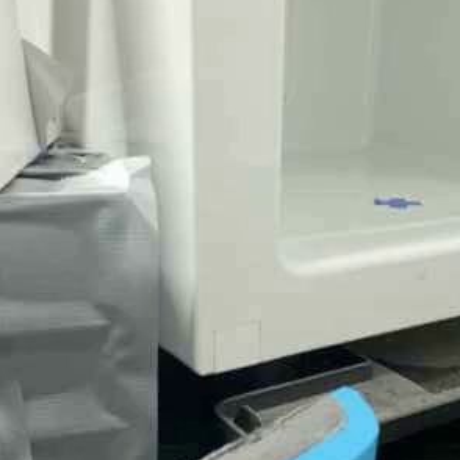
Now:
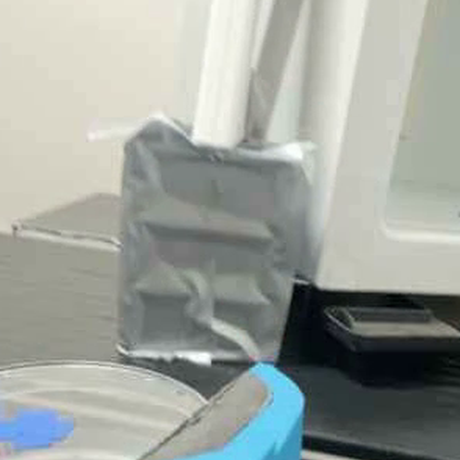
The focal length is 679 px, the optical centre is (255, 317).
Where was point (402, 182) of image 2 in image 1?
[287, 154]
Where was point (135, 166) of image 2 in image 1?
out of view
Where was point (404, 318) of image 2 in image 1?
[335, 381]
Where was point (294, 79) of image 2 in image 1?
[103, 46]
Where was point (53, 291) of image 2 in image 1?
out of view
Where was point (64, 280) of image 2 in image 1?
out of view
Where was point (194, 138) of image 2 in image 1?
out of view
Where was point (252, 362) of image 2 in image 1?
out of view
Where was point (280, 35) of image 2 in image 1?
out of view
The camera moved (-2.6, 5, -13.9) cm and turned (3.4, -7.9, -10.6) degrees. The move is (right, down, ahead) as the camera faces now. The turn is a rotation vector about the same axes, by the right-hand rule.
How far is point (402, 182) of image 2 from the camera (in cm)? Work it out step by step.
Match in image 1: (287, 154)
Lens distortion: small
With the camera's turn undone = (287, 154) rotated by (-3.4, 7.9, 10.6) degrees = (407, 211)
Parallax in y = 211 - 182 = 29 px
Pixels from centre = 211 - 317 = -106 px
Depth = (focal length * move down - pixels from centre * move ahead) / parallax = (679 * 5 - (-106) * (-13.9)) / 29 = (3395 - 1473.4) / 29 = 1921.6 / 29 = 66.3 cm
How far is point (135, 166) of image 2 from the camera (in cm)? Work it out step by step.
Match in image 1: out of view, so can't triangulate
Depth: about 33.4 cm
